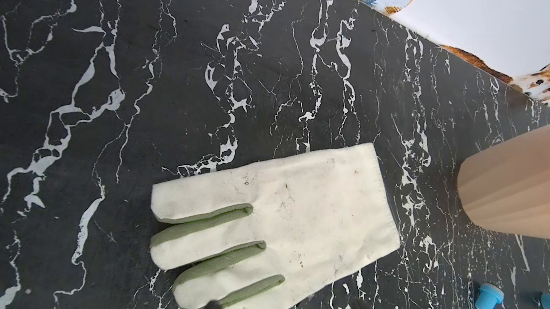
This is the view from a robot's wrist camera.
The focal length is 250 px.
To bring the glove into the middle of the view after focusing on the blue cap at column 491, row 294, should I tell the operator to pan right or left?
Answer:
left
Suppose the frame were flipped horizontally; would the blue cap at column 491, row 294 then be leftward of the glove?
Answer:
yes
